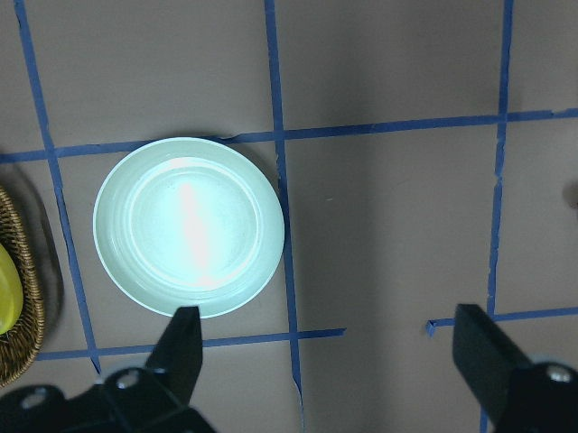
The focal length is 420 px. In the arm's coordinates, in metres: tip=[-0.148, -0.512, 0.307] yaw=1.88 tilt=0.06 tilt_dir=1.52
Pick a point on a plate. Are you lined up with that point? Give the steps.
Plate: pixel (190, 232)
Where the gripper would land: (295, 186)
Error right in the picture ≈ -0.117 m
Error up in the picture ≈ -0.047 m
Picture right, in the arm's axes = (cos(yaw), sin(yaw)) = (cos(1.88), sin(1.88)) = (-0.304, 0.953)
Picture up, in the arm's axes = (-sin(yaw), cos(yaw)) = (-0.953, -0.304)
Move = error right × picture right + error up × picture up = -0.117 × (-0.304, 0.953) + (-0.047) × (-0.953, -0.304) = (0.080, -0.097) m
Goal = tip + move = (-0.148, -0.512) + (0.080, -0.097) = (-0.068, -0.609) m
Length of the move = √(0.080² + (-0.097)²) = 0.126 m
Lined up (within 0.02 m)? 0.126 ≥ 0.02, so no
